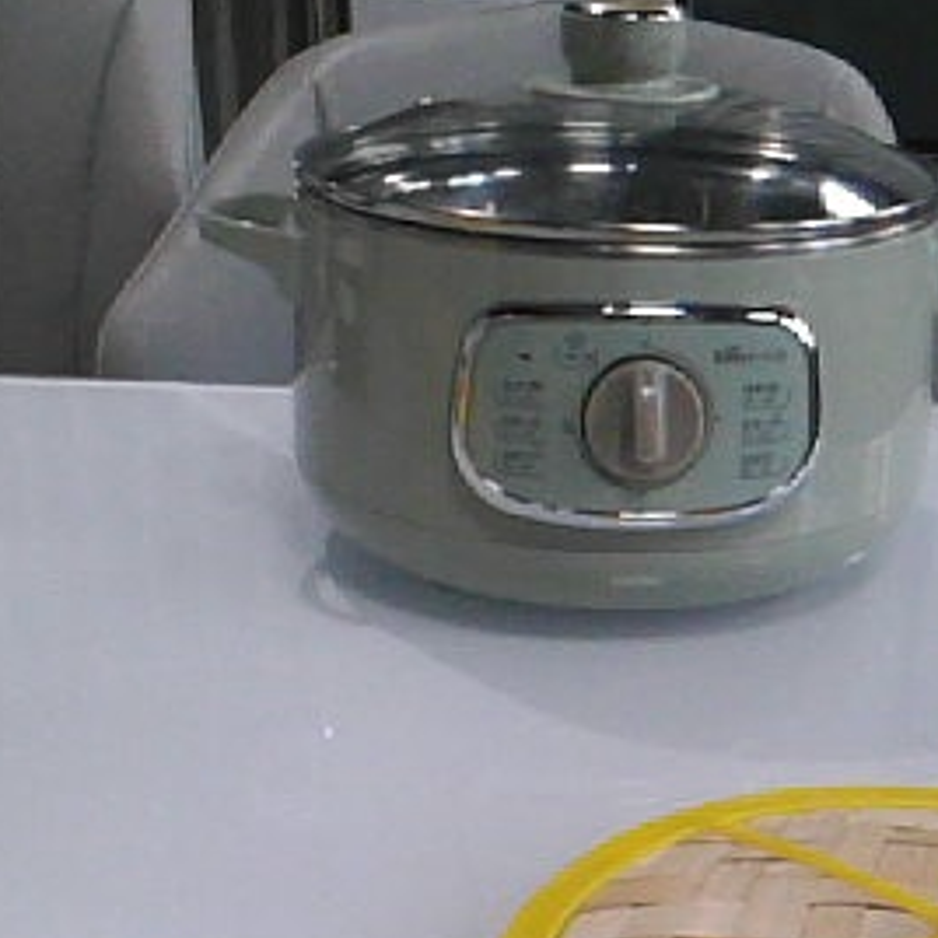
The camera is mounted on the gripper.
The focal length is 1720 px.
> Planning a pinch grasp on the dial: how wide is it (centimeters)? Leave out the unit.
4.1
